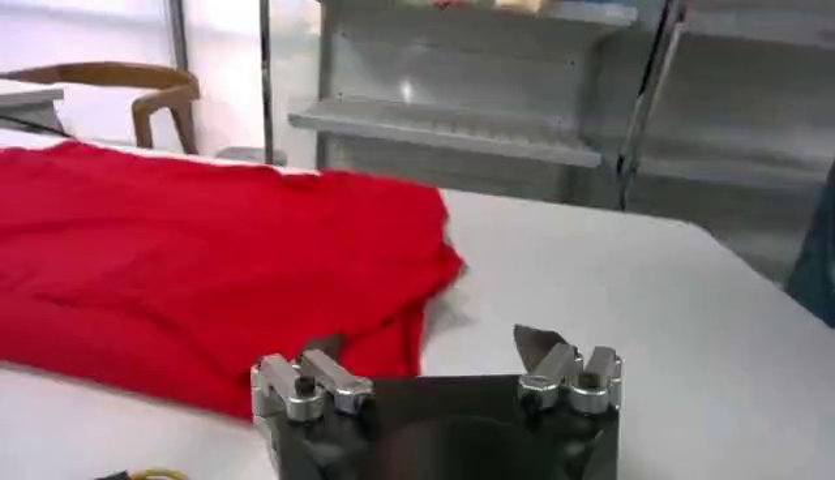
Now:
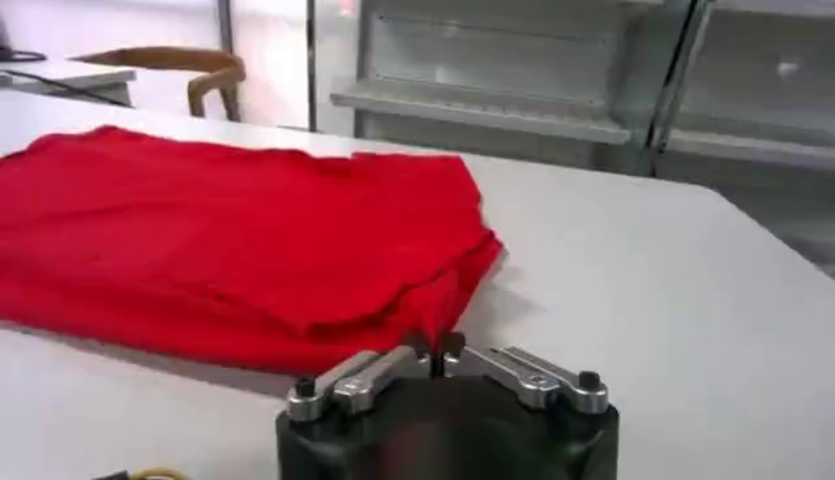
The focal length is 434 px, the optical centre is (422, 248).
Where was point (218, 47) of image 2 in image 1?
[170, 64]
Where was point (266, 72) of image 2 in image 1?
[223, 90]
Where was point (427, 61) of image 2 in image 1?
[393, 81]
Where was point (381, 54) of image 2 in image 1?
[344, 73]
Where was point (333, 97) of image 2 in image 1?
[291, 117]
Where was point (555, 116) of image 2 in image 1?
[525, 138]
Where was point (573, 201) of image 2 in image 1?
[551, 245]
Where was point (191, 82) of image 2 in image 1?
[137, 101]
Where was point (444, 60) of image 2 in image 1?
[411, 80]
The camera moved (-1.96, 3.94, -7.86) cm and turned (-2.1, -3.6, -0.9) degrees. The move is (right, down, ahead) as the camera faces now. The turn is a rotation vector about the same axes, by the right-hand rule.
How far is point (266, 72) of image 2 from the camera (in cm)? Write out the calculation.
Same point in image 1: (223, 90)
Lens distortion: small
Without the rotation = (223, 90) rotated by (2.1, 3.6, 0.9) degrees = (255, 73)
Disparity in x = 255 − 266 = -11 px
Pixels from centre = 255 − 422 = -167 px
Depth = (focal length × move right − pixels from centre × move ahead) ÷ disparity = (434 × (-1.96) − (-167) × (-7.86)) ÷ (-11) = (-850.64 − 1312.62) ÷ (-11) = -2163.26 ÷ (-11) = 196.7 cm
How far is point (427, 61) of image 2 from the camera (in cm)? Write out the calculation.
Same point in image 1: (393, 81)
Lens distortion: small
Without the rotation = (393, 81) rotated by (2.1, 3.6, 0.9) degrees = (423, 63)
Disparity in x = 423 − 427 = -4 px, too small to triangulate
Depth ≈ 157.0 cm
